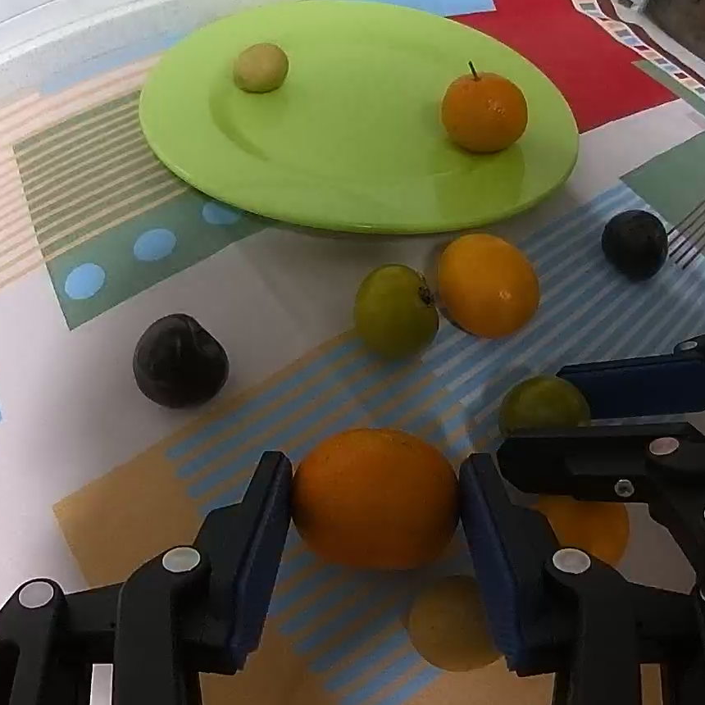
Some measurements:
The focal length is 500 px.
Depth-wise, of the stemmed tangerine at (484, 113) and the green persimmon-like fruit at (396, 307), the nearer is the green persimmon-like fruit.
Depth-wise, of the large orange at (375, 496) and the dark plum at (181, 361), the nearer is the large orange.
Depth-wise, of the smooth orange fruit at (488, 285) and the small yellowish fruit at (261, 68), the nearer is the smooth orange fruit.
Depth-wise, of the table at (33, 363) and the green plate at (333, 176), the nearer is the table.
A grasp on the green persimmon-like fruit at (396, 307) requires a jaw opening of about 0.026 m.
